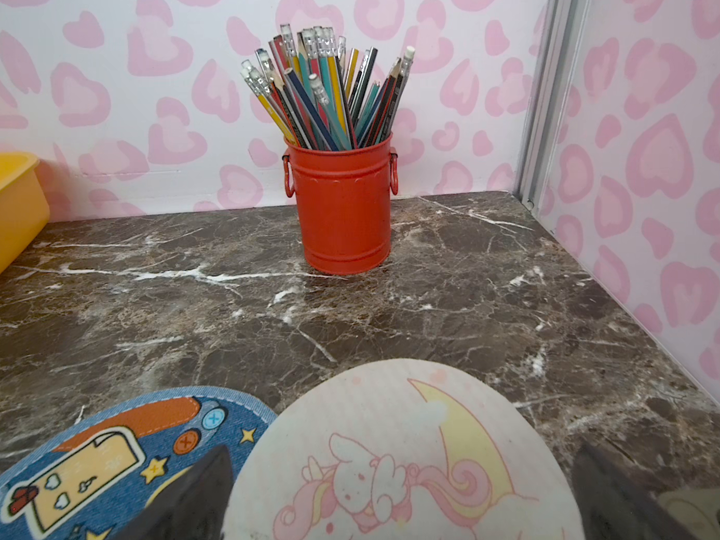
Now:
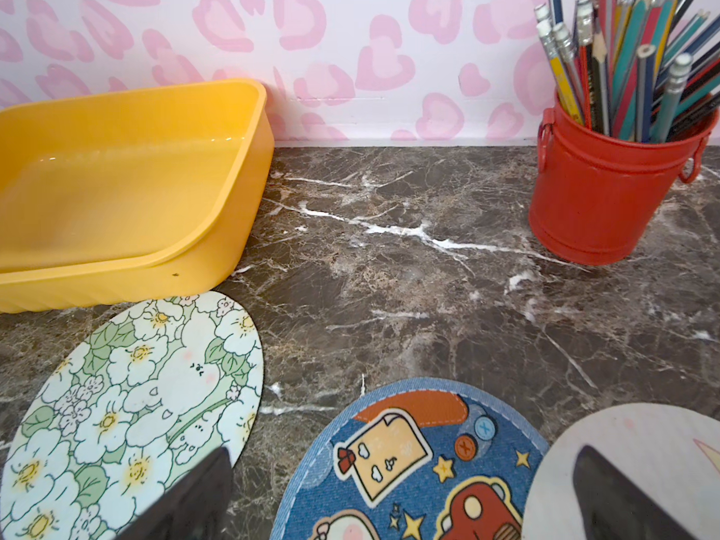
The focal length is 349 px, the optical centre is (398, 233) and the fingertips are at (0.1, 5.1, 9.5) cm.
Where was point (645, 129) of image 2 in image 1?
[331, 139]
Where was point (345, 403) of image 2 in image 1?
[46, 439]
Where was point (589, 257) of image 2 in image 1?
[344, 266]
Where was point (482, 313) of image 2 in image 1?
[241, 325]
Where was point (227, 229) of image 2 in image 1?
out of view
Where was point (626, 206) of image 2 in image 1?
[351, 210]
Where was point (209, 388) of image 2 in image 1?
out of view
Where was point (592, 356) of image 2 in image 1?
[336, 338]
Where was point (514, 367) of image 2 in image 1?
[262, 362]
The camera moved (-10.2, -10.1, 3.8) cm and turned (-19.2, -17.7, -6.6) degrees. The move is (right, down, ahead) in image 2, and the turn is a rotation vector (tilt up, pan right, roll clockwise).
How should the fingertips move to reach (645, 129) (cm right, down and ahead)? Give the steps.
In image 1: (331, 139)
Lens distortion: small
Corrected for the turn = (331, 139) rotated by (19.2, 17.7, 6.6) degrees = (459, -6)
Disparity in x = 459 − 645 = -186 px
Pixels from centre = 459 − 398 = 61 px
Depth = (focal length × move right − pixels from centre × move ahead) / disparity = (349 × (-10.2) − 61 × 3.8) / (-186) = (-3559.8 − 231.8) / (-186) = -3791.6 / (-186) = 20.4 cm
Right of the camera ≈ 14.4 cm
Down from the camera ≈ -5.7 cm
Offset = (right, down, depth) − fingertips = (14.4, -5.7, 20.4) − (0.1, 5.1, 9.5) = (14.3, -10.8, 10.9) cm
Between the fingers? no
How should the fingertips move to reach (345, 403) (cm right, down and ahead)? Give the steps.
In image 1: (46, 439)
Lens distortion: small
Corrected for the turn = (46, 439) rotated by (19.2, 17.7, 6.6) degrees = (228, 255)
Disparity in y = 255 − 403 = -148 px
Pixels from centre = 255 − 233 = 22 px
Depth = (focal length × move down − pixels from centre × move ahead) / disparity = (349 × (-10.1) − 22 × 3.8) / (-148) = (-3524.9 − 83.6) / (-148) = -3608.5 / (-148) = 24.4 cm
Right of the camera ≈ -3.7 cm
Down from the camera ≈ 11.0 cm
Offset = (right, down, depth) − fingertips = (-3.7, 11.0, 24.4) − (0.1, 5.1, 9.5) = (-3.8, 5.9, 14.9) cm
Between the fingers? no
